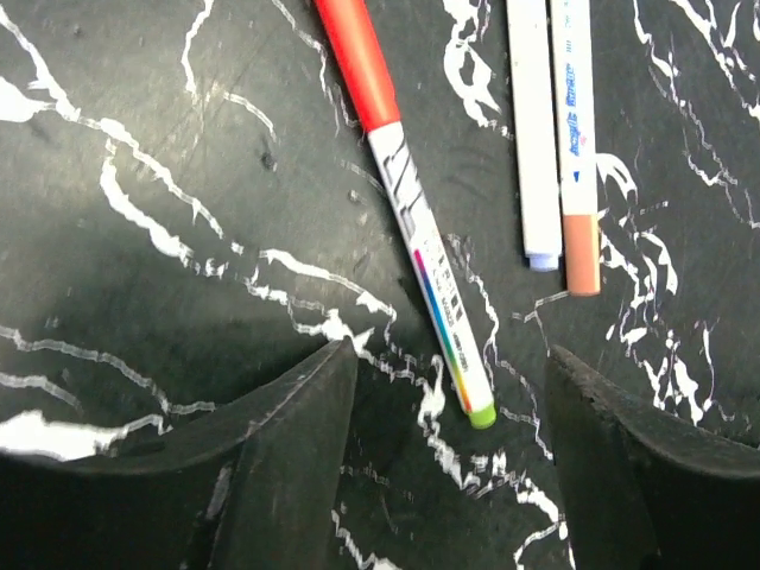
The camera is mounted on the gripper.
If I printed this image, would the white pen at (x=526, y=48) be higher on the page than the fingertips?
Yes.
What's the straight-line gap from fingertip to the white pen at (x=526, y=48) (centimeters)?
10.5 centimeters.
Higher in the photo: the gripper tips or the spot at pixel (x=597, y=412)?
The gripper tips.
